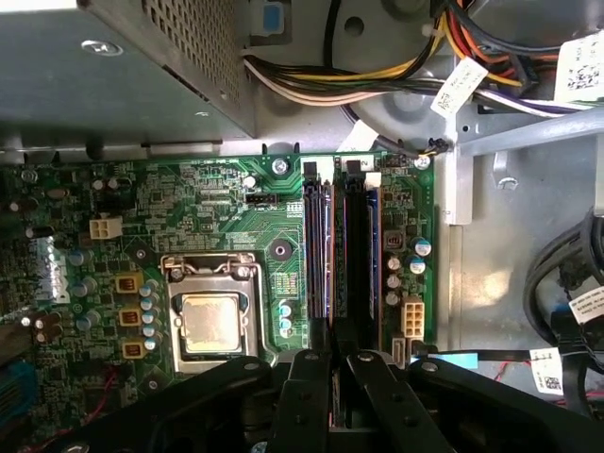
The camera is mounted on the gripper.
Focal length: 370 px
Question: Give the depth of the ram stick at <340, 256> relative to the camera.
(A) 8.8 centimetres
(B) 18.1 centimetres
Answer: (B)

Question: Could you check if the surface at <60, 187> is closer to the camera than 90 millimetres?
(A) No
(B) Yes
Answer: (A)

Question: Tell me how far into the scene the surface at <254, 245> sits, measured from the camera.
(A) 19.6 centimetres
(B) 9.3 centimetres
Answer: (A)

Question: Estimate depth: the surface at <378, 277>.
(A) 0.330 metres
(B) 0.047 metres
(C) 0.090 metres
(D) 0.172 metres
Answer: (D)

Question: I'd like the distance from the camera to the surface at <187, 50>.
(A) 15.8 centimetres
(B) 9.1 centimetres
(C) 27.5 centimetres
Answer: (B)

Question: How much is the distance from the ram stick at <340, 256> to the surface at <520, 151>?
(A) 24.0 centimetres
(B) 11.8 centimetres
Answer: (B)

